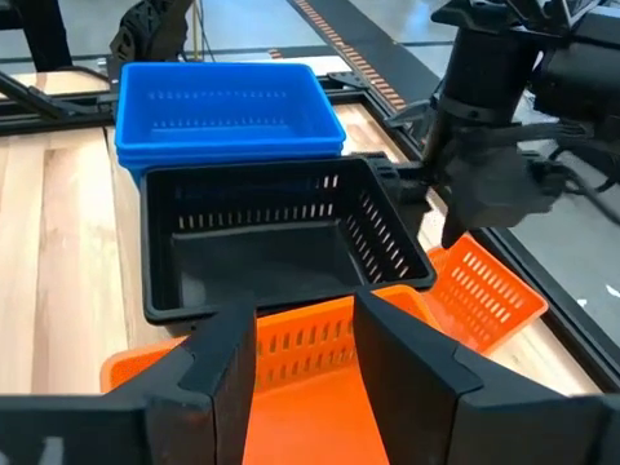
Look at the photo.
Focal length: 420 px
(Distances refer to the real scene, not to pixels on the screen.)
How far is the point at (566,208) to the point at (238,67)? 85.3 in.
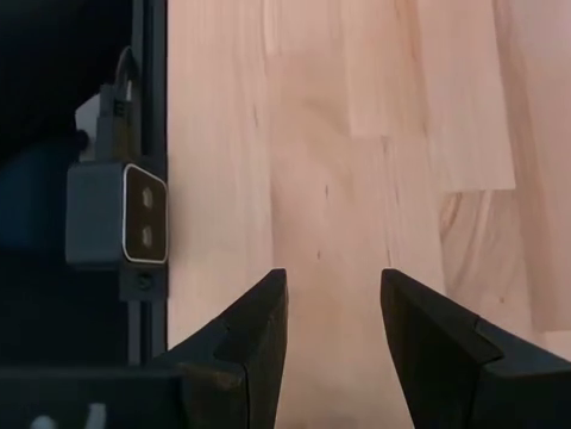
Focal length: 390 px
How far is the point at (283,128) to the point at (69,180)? 4.4 in.
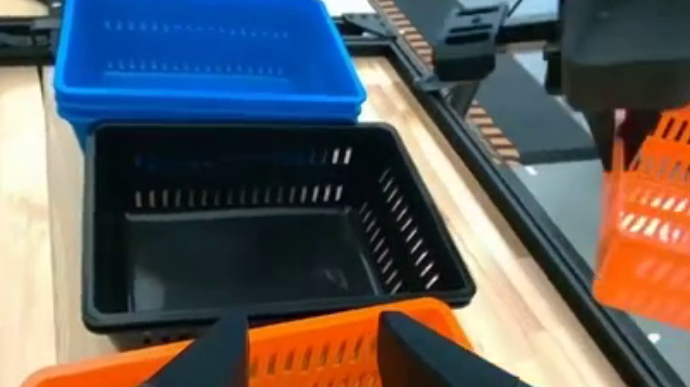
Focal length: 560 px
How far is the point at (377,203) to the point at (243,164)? 3.0 in.
